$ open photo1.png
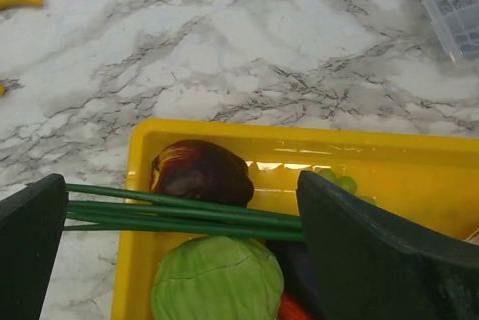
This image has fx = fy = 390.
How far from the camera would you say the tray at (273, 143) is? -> 12.8 inches.
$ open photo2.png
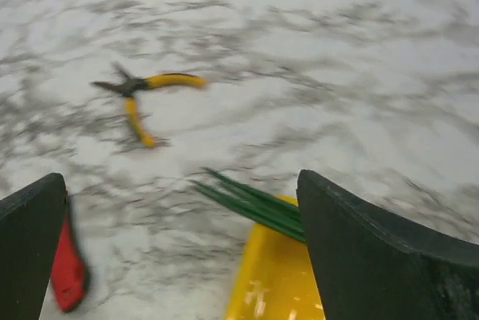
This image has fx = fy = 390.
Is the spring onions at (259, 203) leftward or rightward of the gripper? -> Right.
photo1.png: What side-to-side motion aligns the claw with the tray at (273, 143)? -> 2.8 inches to the right.
